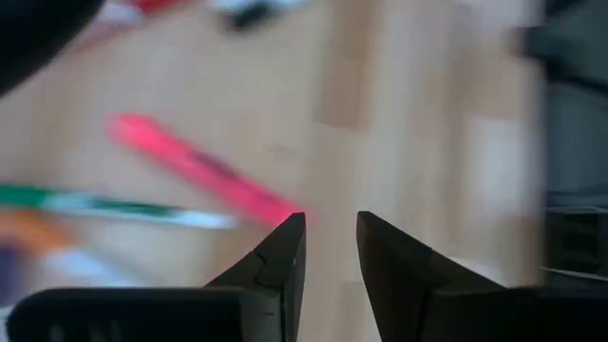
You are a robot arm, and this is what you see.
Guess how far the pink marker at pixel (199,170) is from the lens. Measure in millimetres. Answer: 175 millimeters
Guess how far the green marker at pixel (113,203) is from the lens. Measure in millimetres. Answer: 172 millimeters
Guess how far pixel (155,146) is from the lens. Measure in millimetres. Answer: 174 millimeters
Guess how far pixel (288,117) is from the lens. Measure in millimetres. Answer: 210 millimeters
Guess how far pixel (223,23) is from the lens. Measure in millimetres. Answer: 215 millimeters
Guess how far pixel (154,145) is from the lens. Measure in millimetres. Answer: 174 millimeters
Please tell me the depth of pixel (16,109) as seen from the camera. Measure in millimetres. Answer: 177 millimeters
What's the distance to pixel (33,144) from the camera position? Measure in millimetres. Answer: 175 millimeters
